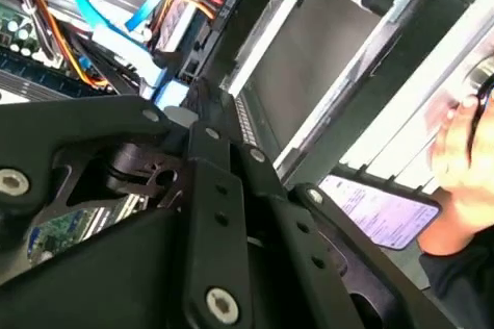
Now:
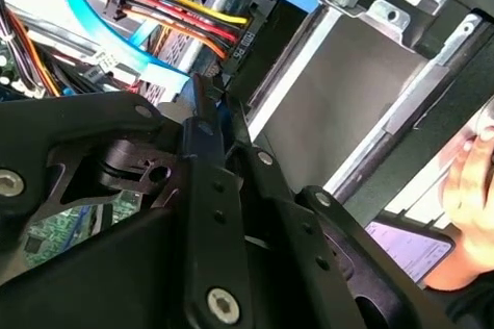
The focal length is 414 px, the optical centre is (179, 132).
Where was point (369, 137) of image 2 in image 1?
[336, 85]
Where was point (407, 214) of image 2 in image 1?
[396, 180]
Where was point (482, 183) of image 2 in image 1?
[465, 147]
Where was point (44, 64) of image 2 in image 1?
[62, 35]
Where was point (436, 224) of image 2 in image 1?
[424, 189]
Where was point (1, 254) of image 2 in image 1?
on the gripper
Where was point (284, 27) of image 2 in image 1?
out of view
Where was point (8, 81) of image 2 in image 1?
[29, 53]
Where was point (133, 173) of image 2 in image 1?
moved
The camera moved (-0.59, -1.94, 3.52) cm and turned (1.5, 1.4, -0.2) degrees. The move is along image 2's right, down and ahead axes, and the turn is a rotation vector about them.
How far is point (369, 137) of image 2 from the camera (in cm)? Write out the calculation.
Same point in image 1: (336, 85)
Lens distortion: small
With the camera's turn undone = (336, 85) rotated by (-1.5, -1.4, 0.2) degrees = (324, 97)
Disparity in x = 324 − 369 = -45 px
Pixels from centre = 324 − 179 = 145 px
Depth = (focal length × move right − pixels from centre × move ahead) / disparity = (414 × (-0.59) − 145 × 3.52) / (-45) = (-244.26 − 510.4) / (-45) = -754.66 / (-45) = 16.8 cm
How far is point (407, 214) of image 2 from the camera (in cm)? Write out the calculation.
Same point in image 1: (396, 180)
Lens distortion: small
With the camera's turn undone = (396, 180) rotated by (-1.5, -1.4, 0.2) degrees = (384, 191)
Disparity in x = 384 − 407 = -23 px
Pixels from centre = 384 − 179 = 205 px
Depth = (focal length × move right − pixels from centre × move ahead) / disparity = (414 × (-0.59) − 205 × 3.52) / (-23) = (-244.26 − 721.6) / (-23) = -965.86 / (-23) = 42.0 cm
